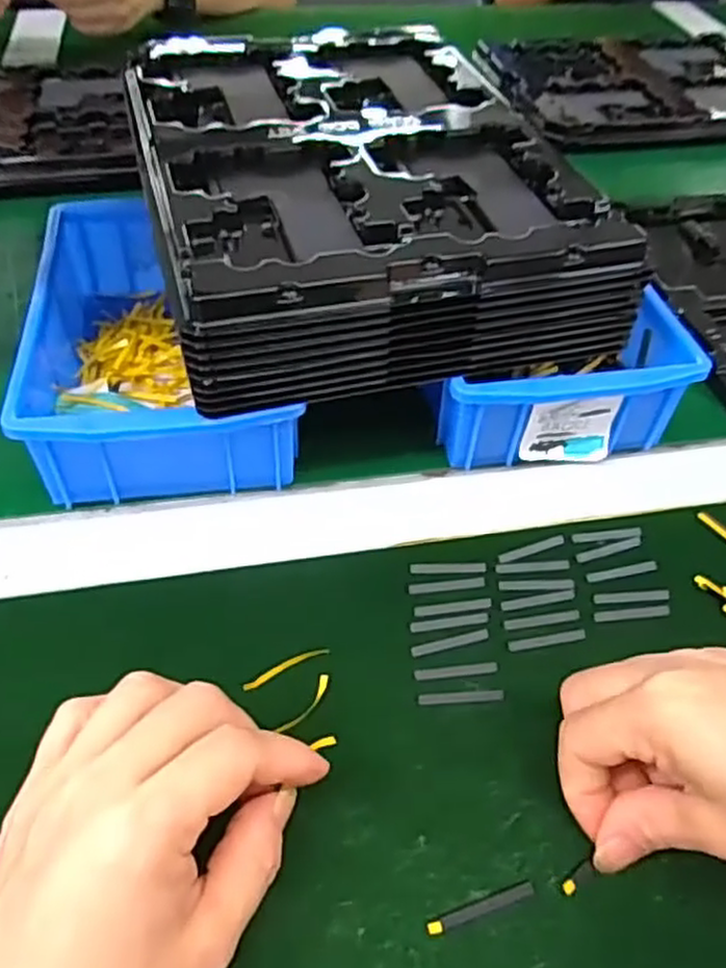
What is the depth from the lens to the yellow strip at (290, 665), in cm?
31.7
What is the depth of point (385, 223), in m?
0.384
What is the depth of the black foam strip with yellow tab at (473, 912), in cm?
25.9
